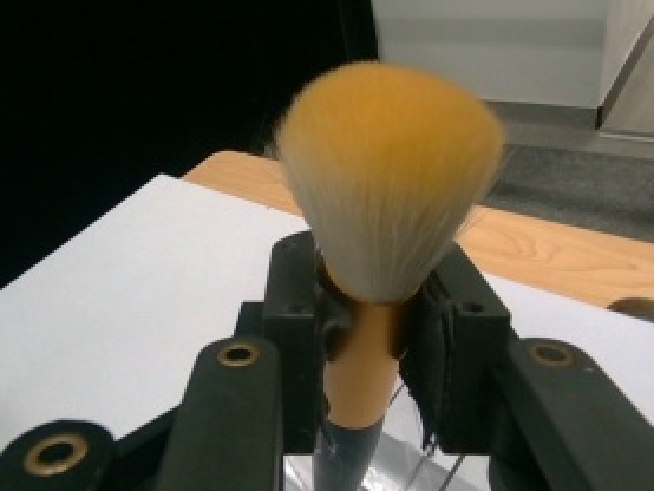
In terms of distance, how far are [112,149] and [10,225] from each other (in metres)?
0.270

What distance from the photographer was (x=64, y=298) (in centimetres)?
50.2

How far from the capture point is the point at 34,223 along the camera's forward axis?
40.59 inches

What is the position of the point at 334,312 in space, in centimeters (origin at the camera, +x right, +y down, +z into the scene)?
(0.1, 1.2, 8.8)

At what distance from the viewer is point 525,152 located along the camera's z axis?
1.642m

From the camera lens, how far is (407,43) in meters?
1.815

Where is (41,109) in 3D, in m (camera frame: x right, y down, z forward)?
(-0.561, -0.267, 0.991)

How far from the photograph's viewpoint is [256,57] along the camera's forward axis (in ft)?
4.841

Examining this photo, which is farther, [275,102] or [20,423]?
[275,102]

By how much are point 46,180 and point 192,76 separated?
456 mm

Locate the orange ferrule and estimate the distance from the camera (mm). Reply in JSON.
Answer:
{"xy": [362, 364], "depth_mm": 93}

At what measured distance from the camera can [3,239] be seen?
0.987 m

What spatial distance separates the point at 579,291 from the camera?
0.395m

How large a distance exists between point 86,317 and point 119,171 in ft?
2.545

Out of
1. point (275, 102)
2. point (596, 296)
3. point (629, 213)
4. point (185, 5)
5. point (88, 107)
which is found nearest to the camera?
point (596, 296)

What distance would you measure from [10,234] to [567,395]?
114.1 cm

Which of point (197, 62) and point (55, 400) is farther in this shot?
point (197, 62)

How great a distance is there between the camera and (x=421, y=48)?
1799 millimetres
